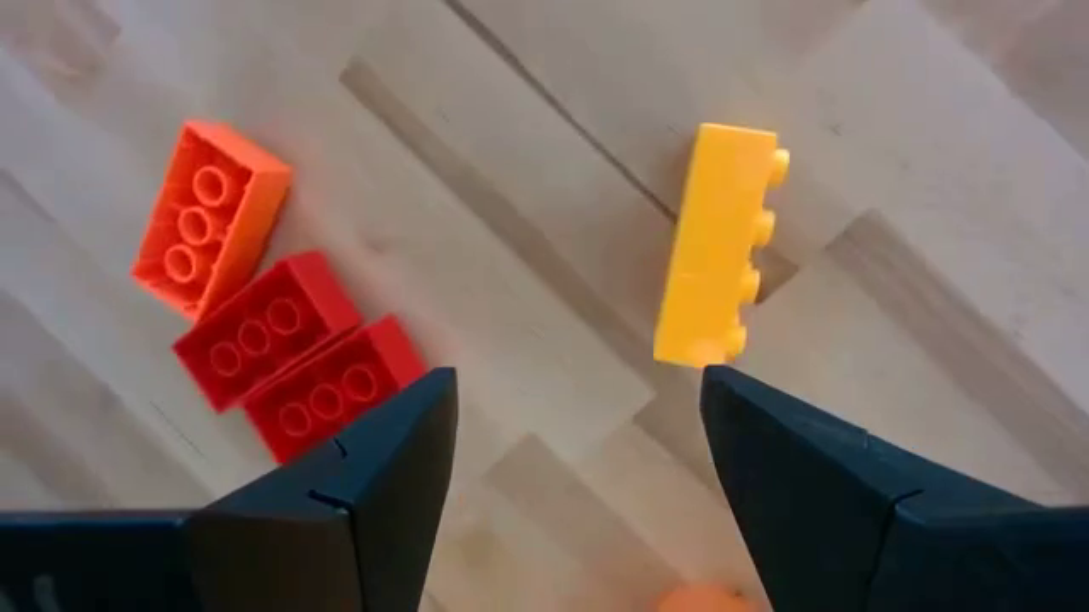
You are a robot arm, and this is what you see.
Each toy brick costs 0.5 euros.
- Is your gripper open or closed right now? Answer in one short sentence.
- My gripper is open, with a clear gap between its two fingers.
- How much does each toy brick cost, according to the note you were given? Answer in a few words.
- 0.5 euros each
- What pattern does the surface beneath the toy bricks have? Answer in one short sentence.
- It has a pattern of wooden strips in lighter and darker tones, running diagonally.
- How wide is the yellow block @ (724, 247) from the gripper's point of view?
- Approx. 0.021 meters.
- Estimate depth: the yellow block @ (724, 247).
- Approx. 0.144 meters.
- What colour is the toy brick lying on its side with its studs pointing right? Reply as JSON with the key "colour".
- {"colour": "yellow"}
